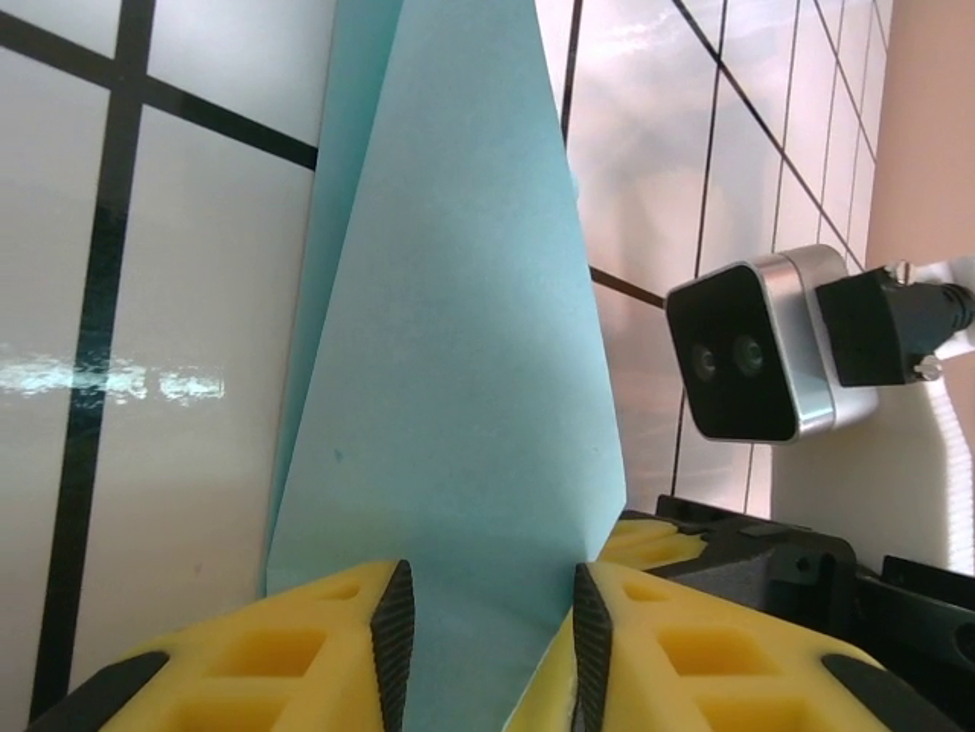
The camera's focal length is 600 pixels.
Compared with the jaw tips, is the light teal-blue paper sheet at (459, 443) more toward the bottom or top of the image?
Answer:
top
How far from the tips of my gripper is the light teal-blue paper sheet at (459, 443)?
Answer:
approximately 2.4 centimetres
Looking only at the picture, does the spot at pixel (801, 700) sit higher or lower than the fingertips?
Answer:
lower
